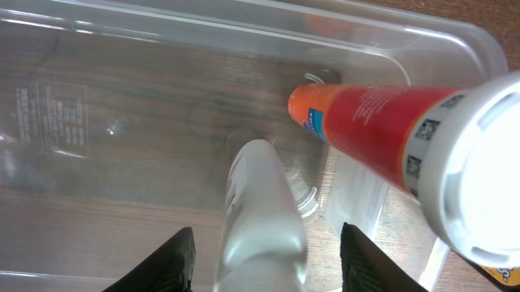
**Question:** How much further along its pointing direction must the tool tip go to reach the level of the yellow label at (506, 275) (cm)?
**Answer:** 3.8 centimeters

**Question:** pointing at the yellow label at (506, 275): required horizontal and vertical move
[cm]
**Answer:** right by 14.6 centimeters; down by 6.3 centimeters

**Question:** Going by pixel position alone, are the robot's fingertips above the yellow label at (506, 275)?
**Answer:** yes

